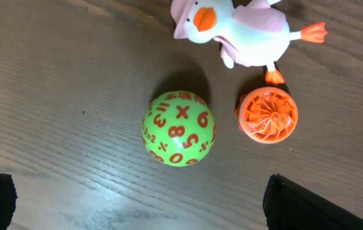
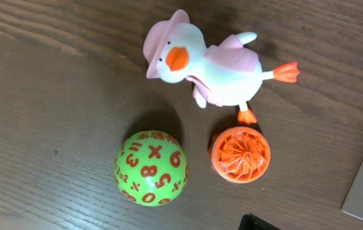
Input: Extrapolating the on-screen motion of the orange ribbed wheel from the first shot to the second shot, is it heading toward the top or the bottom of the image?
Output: the bottom
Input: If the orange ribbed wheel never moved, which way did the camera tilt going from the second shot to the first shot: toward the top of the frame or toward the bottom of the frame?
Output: toward the bottom of the frame
